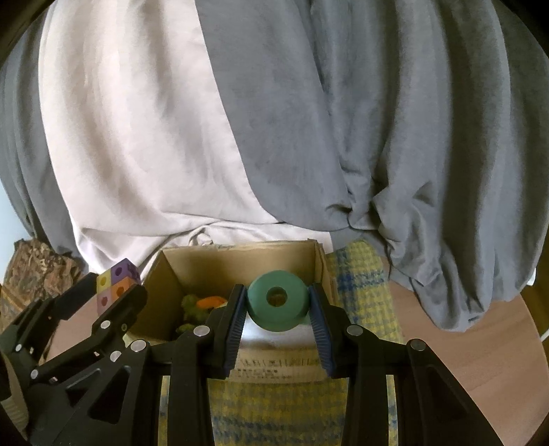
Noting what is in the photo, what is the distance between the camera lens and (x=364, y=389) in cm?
4.4

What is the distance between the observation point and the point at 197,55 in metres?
0.276

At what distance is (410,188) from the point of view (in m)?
0.264

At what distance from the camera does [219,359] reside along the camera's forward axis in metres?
0.062

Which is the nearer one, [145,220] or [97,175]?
[97,175]

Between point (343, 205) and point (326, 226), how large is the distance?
7.8 centimetres

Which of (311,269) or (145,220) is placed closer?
(311,269)

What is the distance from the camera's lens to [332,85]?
0.826 ft

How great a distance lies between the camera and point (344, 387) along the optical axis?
23.3cm

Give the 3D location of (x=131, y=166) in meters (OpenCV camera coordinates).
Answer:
(-0.278, -0.114, 0.346)

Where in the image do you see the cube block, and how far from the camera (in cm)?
(117, 287), 12.8 cm

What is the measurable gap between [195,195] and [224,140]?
0.381ft

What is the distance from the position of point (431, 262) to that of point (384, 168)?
0.215 metres

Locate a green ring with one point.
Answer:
[277, 300]

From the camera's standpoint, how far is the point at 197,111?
1.102 feet

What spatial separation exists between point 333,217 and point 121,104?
45.9 cm

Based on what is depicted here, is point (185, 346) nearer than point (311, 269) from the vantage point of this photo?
Yes

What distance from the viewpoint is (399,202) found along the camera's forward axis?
0.937 feet

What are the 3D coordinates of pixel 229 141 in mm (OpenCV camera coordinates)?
(-86, -155, 384)
